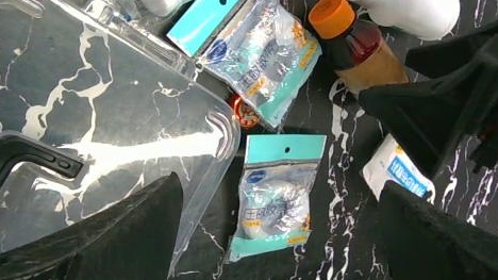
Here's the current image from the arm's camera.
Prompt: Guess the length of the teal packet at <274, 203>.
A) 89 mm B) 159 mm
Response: A) 89 mm

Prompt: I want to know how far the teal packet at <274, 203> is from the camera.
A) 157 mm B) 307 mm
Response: B) 307 mm

